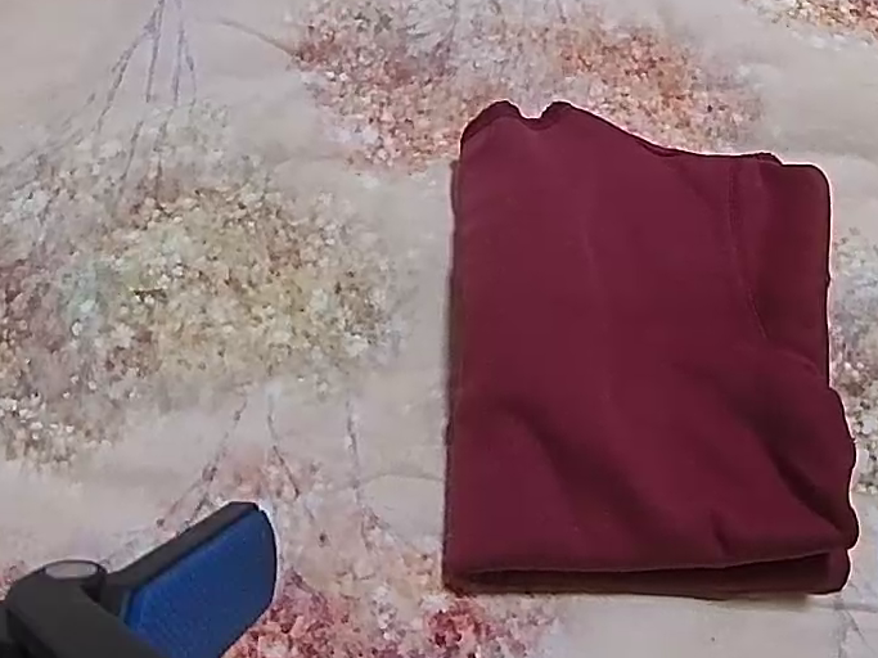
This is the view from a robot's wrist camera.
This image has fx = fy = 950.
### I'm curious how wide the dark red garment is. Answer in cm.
18.7 centimeters

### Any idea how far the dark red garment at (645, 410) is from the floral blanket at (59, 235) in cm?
28.5 centimeters

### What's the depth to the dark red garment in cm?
42.7 centimeters

